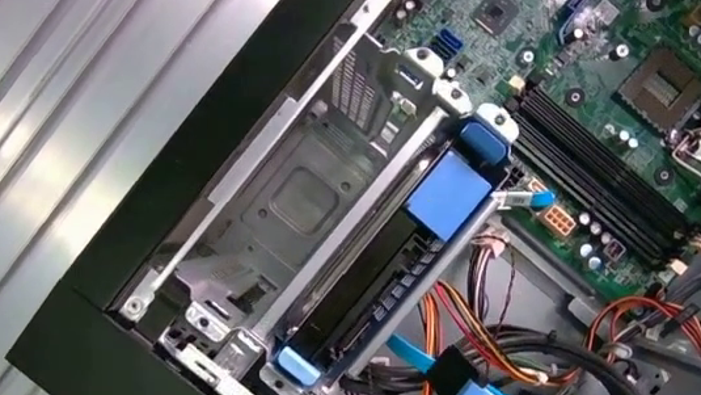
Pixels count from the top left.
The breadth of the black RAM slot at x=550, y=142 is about 3.6 centimeters.
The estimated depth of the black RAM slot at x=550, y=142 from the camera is 31.5 centimeters.
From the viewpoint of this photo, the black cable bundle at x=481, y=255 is 31.9 centimeters away.
